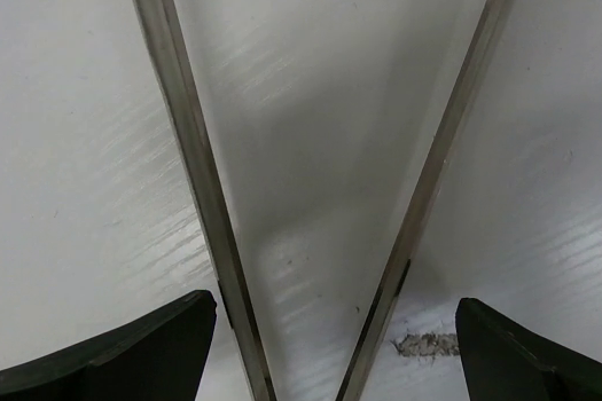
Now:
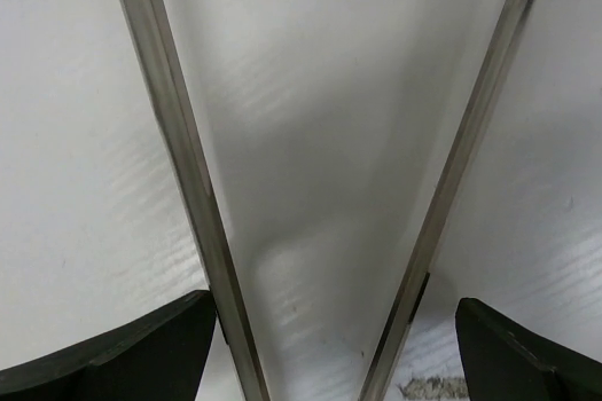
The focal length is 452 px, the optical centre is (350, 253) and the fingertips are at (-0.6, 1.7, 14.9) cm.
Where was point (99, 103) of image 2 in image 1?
[102, 79]
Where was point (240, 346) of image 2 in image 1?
[241, 320]
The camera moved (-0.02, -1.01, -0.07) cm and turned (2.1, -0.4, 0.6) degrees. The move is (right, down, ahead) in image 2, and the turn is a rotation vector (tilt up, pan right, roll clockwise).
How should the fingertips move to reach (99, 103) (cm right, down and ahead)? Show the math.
Match in image 1: (102, 79)
Lens distortion: small
With the camera's turn undone = (102, 79) rotated by (-2.1, 0.4, -0.6) degrees = (108, 101)
Disparity in x = 108 - 99 = 9 px, too small to triangulate
Depth: about 13.8 cm
Right of the camera: about -7.8 cm
Down from the camera: about -4.7 cm
Offset = (right, down, depth) - fingertips = (-7.8, -4.7, 13.8) - (-0.6, 1.7, 14.9) = (-7.2, -6.4, -1.1) cm
Between the fingers? no
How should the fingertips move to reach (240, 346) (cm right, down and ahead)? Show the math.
Match in image 1: (241, 320)
Lens distortion: small
With the camera's turn undone = (241, 320) rotated by (-2.1, 0.4, -0.6) degrees = (244, 338)
Disparity in y = 338 - 346 = -8 px, too small to triangulate
Depth: about 16.1 cm
Right of the camera = (x - centre x) * depth / focal length = (240 - 350) * 16.1 / 452 = -3.9 cm
Down from the camera = (y - centre y) * depth / focal length = (346 - 253) * 16.1 / 452 = 3.3 cm
Offset = (right, down, depth) - fingertips = (-3.9, 3.3, 16.1) - (-0.6, 1.7, 14.9) = (-3.3, 1.6, 1.2) cm
Between the fingers? no
